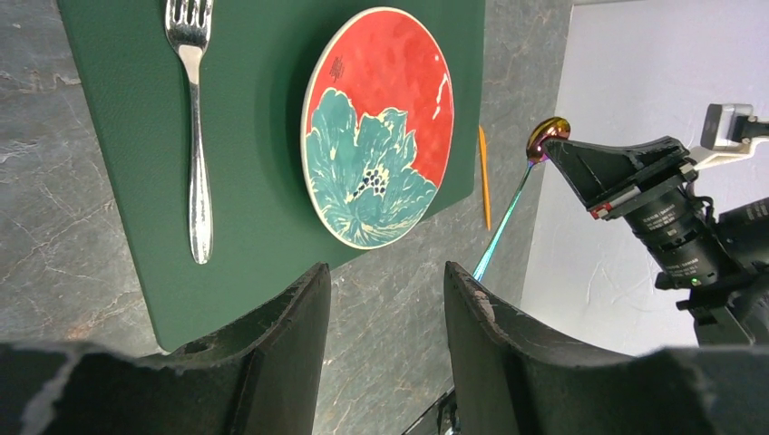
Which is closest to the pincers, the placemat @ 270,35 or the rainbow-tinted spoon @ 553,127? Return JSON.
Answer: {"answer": "placemat"}
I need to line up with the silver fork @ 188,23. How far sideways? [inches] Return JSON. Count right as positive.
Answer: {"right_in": -4.6}
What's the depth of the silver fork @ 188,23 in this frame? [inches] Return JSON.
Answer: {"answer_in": 9.1}
